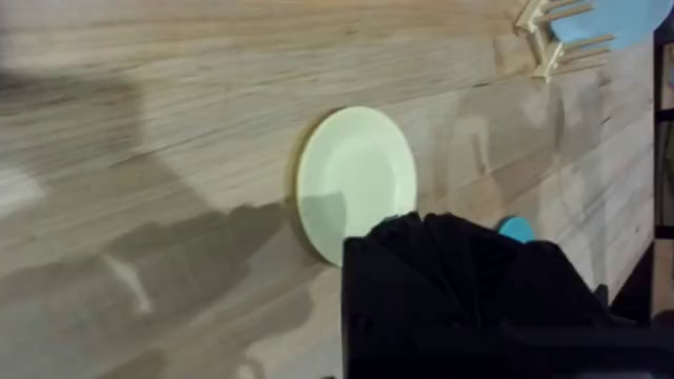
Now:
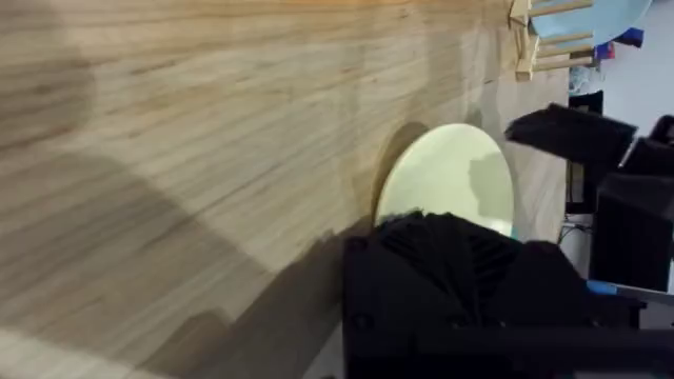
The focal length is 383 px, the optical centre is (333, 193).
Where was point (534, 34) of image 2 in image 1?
[555, 39]
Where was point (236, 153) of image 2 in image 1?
[181, 120]
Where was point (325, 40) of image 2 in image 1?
[262, 51]
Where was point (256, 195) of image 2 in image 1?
[196, 148]
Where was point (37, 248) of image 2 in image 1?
[56, 153]
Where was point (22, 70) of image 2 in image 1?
[55, 68]
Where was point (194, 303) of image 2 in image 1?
[146, 204]
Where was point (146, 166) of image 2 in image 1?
[118, 121]
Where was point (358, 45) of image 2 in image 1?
[296, 54]
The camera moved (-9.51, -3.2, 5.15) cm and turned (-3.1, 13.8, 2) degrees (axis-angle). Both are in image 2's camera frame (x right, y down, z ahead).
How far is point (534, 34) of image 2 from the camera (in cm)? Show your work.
Match in image 1: (555, 39)
Lens distortion: small
Without the rotation = (555, 39) rotated by (3.1, -13.8, -2) degrees = (443, 25)
Parallax in x = 443 - 534 = -91 px
Pixels from centre = 443 - 333 = 110 px
Depth = (focal length · move right - pixels from centre · move ahead) / parallax = (383 · (-9.51) - 110 · 5.15) / (-91) = (-3642.33 - 566.5) / (-91) = -4208.83 / (-91) = 46.3 cm
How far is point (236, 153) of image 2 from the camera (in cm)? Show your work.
Match in image 1: (181, 120)
Lens distortion: small
Without the rotation = (181, 120) rotated by (3.1, -13.8, -2) degrees = (54, 94)
Parallax in x = 54 - 236 = -182 px
Pixels from centre = 54 - 333 = -279 px
Depth = (focal length · move right - pixels from centre · move ahead) / parallax = (383 · (-9.51) - (-279) · 5.15) / (-182) = (-3642.33 - (-1436.85)) / (-182) = -2205.48 / (-182) = 12.1 cm
